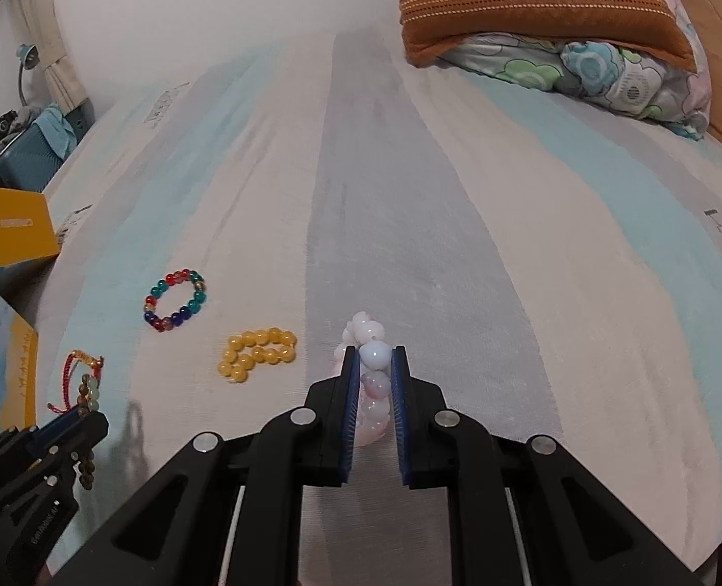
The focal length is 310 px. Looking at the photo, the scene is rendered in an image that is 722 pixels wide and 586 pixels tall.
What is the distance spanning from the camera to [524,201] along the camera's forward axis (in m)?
0.260

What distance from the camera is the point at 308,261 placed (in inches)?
9.61

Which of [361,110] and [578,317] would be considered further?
[361,110]

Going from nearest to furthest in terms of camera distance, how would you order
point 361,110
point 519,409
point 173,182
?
point 519,409 → point 173,182 → point 361,110

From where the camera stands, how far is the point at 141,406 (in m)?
0.183

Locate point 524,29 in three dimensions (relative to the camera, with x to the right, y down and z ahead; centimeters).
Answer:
(31.7, -52.3, 39.3)

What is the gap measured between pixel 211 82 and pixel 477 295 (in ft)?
3.044

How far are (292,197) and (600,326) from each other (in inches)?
11.66

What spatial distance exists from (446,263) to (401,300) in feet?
0.152

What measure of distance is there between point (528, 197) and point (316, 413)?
28.2 cm

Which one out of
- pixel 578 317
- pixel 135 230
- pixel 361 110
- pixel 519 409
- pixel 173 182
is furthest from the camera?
pixel 361 110

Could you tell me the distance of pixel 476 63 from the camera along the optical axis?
1.709 ft

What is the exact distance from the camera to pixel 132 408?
0.598 ft

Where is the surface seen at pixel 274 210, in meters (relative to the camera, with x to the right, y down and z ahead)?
(-0.085, -0.080, 0.294)

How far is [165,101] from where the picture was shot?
0.682 metres

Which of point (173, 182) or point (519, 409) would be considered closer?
point (519, 409)

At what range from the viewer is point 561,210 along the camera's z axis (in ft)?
0.810

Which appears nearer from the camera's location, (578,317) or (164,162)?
(578,317)

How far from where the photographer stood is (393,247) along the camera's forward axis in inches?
9.53

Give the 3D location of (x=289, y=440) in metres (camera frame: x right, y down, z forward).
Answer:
(-0.017, 0.034, 0.067)

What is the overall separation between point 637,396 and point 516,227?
0.556 feet

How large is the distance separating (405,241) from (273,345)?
12.7 centimetres

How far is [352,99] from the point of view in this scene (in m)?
0.472
